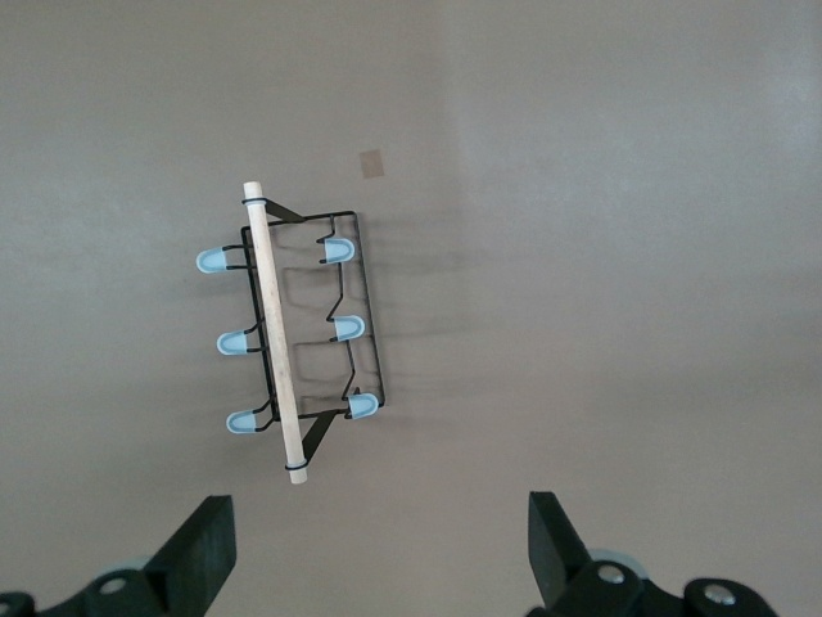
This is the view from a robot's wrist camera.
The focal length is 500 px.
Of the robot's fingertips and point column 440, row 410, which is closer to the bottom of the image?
the robot's fingertips
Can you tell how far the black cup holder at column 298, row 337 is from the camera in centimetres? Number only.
57.8
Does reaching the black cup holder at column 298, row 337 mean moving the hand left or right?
left
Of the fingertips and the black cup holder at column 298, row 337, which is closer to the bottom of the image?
the fingertips
